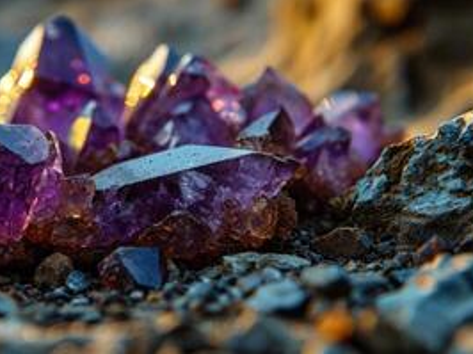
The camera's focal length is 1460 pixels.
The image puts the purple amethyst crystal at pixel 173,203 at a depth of 0.23 m.
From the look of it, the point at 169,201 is 0.23 m from the camera.
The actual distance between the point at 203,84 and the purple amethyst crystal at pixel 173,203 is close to 0.04 m.
